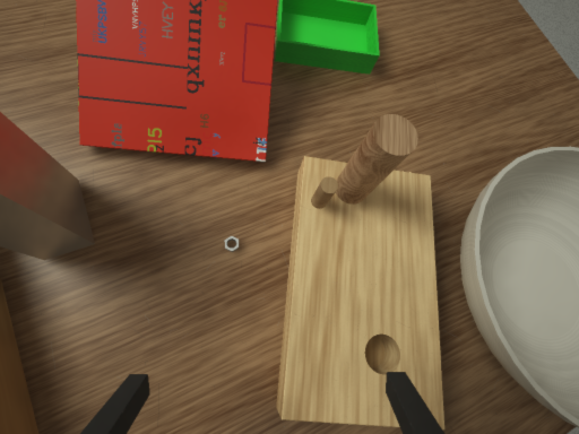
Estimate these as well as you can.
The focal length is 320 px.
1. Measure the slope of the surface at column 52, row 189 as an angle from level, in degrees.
about 90 degrees
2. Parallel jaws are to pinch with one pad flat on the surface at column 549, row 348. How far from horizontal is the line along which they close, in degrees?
about 81 degrees
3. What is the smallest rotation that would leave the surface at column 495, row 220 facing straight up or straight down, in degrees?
about 33 degrees
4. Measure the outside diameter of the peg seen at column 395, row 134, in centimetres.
about 2.4 cm
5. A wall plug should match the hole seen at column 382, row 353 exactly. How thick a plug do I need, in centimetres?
about 2.3 cm
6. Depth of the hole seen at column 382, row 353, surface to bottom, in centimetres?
about 2.3 cm
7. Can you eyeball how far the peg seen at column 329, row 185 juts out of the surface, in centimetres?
about 2.8 cm
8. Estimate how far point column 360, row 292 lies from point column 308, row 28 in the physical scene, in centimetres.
about 24.8 cm
